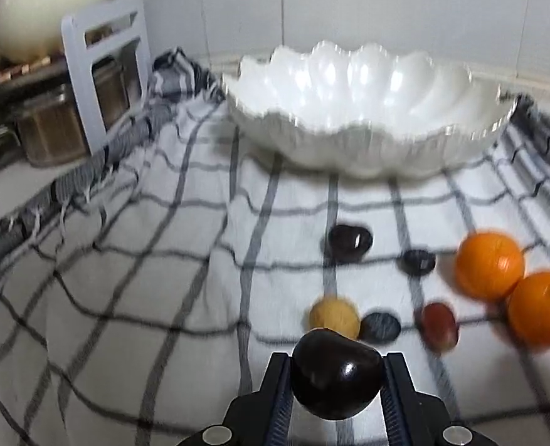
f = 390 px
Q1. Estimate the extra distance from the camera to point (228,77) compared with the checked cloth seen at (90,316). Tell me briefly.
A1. Looks like 5.4 inches.

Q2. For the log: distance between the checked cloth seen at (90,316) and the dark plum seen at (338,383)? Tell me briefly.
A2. Around 7.4 inches, point to point.

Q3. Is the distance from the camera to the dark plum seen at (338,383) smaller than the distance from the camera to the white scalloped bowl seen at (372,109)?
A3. Yep.

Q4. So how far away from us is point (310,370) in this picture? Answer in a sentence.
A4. It's roughly 4.2 inches from the lens.

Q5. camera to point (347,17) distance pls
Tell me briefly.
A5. Depth: 18.0 inches.

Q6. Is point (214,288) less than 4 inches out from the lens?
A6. Nope.

